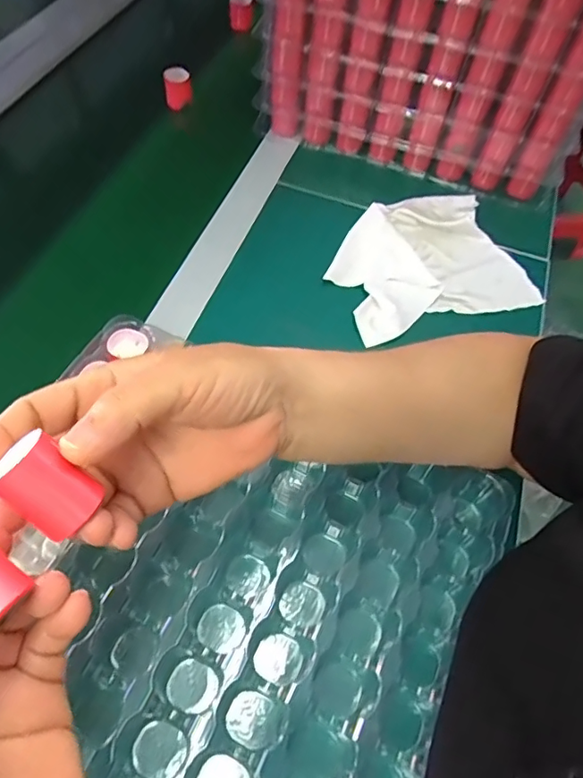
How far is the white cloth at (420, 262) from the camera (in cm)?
55.6
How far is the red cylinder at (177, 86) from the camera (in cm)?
67.7
